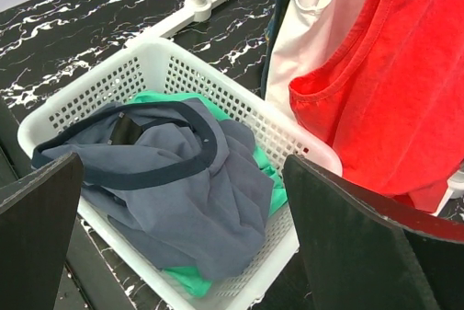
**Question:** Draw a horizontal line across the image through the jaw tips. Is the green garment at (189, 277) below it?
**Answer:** yes

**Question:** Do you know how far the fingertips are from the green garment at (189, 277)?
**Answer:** 11.9 inches

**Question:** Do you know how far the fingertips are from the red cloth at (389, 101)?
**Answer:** 12.1 inches

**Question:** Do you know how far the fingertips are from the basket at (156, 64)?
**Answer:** 17.4 inches

